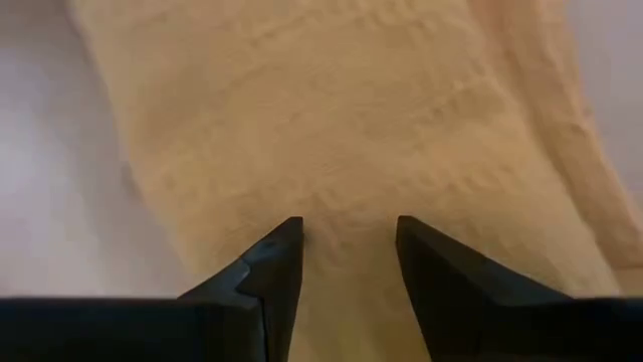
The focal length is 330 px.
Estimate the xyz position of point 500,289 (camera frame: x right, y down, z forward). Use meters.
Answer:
(0.035, 0.021, 0.062)

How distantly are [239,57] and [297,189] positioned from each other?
0.189ft

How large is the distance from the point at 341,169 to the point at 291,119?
2.7cm

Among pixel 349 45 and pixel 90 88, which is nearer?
pixel 349 45

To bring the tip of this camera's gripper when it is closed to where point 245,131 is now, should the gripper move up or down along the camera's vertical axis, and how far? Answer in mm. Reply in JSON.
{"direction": "up", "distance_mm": 38}

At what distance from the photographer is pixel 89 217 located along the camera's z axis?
161mm

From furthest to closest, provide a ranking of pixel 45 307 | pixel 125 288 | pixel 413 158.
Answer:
pixel 125 288, pixel 413 158, pixel 45 307

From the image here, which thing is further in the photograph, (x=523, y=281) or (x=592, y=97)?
(x=592, y=97)

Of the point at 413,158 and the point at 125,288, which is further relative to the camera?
the point at 125,288

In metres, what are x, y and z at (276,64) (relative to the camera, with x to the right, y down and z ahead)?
(-0.017, -0.045, 0.128)

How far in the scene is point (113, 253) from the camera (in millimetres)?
160

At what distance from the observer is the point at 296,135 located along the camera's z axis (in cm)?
12.6

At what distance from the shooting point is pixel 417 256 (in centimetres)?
9.0

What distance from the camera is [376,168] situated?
12.2 cm

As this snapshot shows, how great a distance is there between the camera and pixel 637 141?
133 mm

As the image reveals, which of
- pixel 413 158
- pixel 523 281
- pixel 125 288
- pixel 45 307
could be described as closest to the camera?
pixel 45 307

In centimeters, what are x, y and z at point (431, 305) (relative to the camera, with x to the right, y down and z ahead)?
(2.8, 3.2, 8.2)

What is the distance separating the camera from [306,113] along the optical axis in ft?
0.414

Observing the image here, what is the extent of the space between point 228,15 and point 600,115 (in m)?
0.158

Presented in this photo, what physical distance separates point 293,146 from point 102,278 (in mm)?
120

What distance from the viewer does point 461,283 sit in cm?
6.8

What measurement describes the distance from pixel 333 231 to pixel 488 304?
0.069 meters

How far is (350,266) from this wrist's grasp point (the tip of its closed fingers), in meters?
0.020

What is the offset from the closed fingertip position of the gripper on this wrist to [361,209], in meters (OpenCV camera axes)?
(0.005, -0.007, 0.013)

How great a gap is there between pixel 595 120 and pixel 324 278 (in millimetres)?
129

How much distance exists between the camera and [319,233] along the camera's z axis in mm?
124

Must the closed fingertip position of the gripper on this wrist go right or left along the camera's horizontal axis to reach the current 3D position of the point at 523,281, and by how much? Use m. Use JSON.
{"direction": "right", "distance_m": 0.031}
